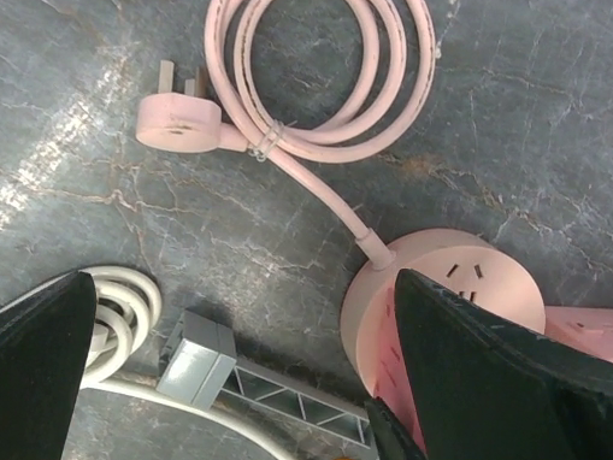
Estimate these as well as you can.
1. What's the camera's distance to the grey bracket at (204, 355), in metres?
Depth: 0.244 metres.
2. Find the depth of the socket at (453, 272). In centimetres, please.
Looks like 26.2 centimetres.
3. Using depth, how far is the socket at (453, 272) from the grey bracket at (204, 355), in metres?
About 0.126 metres apart.
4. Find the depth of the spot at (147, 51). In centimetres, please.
Somewhere near 23.0 centimetres.
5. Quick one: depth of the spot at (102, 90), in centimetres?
I'd estimate 23.0 centimetres.
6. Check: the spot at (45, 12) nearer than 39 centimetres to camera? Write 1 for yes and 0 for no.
1
